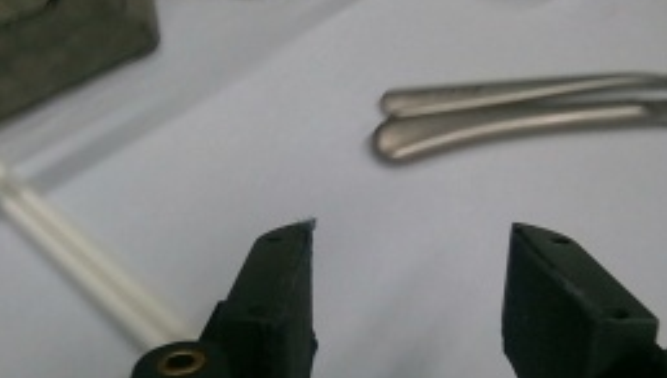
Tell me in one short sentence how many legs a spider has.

A spider has eight legs.

Does the point at (614, 84) lie beyond 180 mm of the camera?

yes

Which is closer to where the photo was taken from, the point at (73, 262) or the point at (642, 115)? Reply in plain English.

Looking at the point at (73, 262) and the point at (642, 115), the camera sits closer to the point at (73, 262).

How far does point (94, 110) sit from the point at (73, 262) (millimeters)? No need to be exact. Reply in plain English.

The straight-line distance between the point at (73, 262) and point (94, 110) is 60 mm.

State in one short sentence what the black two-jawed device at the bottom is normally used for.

It is used for gripping and picking up objects.

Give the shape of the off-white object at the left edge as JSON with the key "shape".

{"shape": "long, thin and straight"}

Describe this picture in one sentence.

Two black gripper jaws are held open over a pale surface, with a pair of silver metal handles at the upper right, a thin off-white stick-like object at the left and part of a dark grey-brown object in the top left corner.

